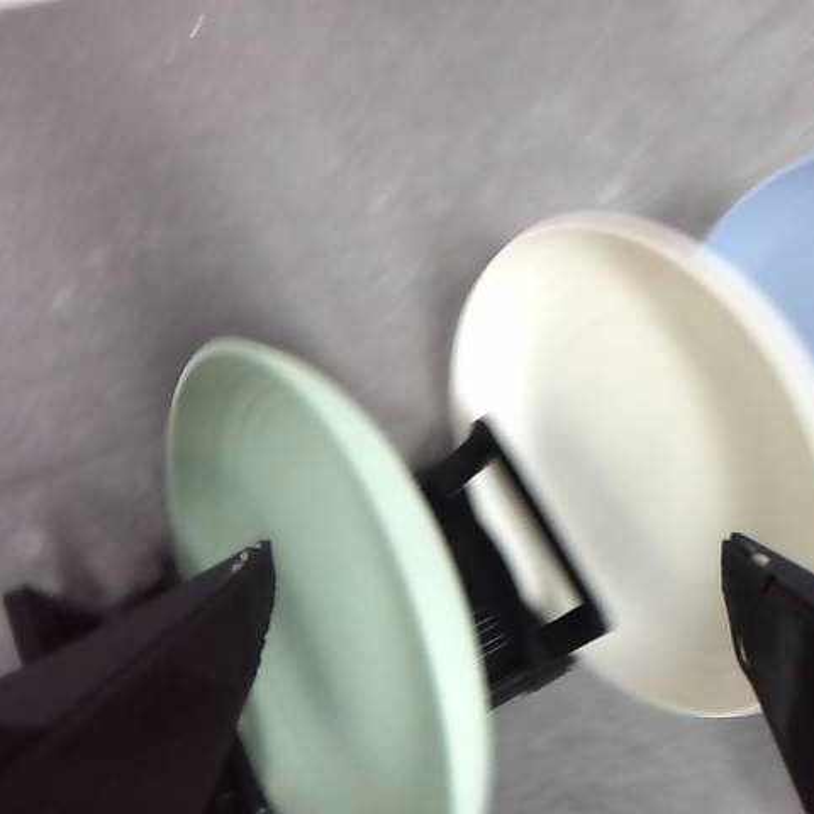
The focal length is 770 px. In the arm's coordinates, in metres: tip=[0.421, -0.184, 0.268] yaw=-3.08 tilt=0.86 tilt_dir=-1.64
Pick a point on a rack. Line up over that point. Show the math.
Rack: pixel (512, 585)
Where the gripper would land: (456, 651)
Offset right in the image ≈ 0.037 m
Offset up in the image ≈ 0.055 m
Image right, in the arm's axes = (cos(yaw), sin(yaw)) = (cos(-3.08), sin(-3.08)) = (-0.998, -0.062)
Image up, in the arm's axes = (-sin(yaw), cos(yaw)) = (0.062, -0.998)
Move = offset right * image right + offset up * image up = 0.037 * (-0.998, -0.062) + 0.055 * (0.062, -0.998) = (-0.034, -0.057) m
Goal = tip + move = (0.421, -0.184) + (-0.034, -0.057) = (0.387, -0.241) m
Distance to move = sqrt((-0.034)^2 + (-0.057)^2) = 0.066 m
Lined up already (within 0.02 m)? 0.066 >= 0.02, so no
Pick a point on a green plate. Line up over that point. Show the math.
Green plate: pixel (317, 575)
Where the gripper would land: (456, 651)
Offset right in the image ≈ -0.043 m
Offset up in the image ≈ 0.037 m
Image right, in the arm's axes = (cos(yaw), sin(yaw)) = (cos(-3.08), sin(-3.08)) = (-0.998, -0.062)
Image up, in the arm's axes = (-sin(yaw), cos(yaw)) = (0.062, -0.998)
Move = offset right * image right + offset up * image up = -0.043 * (-0.998, -0.062) + 0.037 * (0.062, -0.998) = (0.045, -0.034) m
Goal = tip + move = (0.421, -0.184) + (0.045, -0.034) = (0.466, -0.218) m
Distance to move = sqrt(0.045^2 + (-0.034)^2) = 0.056 m
Lined up already (within 0.02 m)? 0.056 >= 0.02, so no
